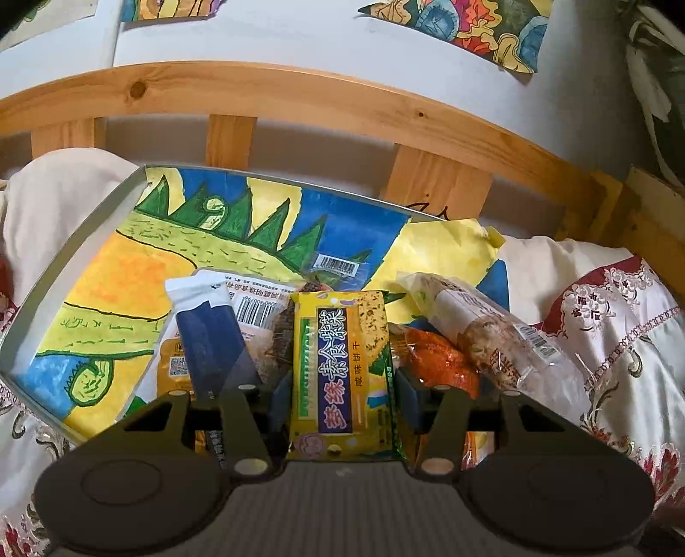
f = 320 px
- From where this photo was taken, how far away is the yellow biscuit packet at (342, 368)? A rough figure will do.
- 6 inches
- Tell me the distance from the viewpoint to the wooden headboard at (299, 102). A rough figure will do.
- 10 inches
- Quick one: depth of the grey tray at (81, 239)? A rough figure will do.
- 8 inches
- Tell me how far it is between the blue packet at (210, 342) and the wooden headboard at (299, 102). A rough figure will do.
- 9 inches
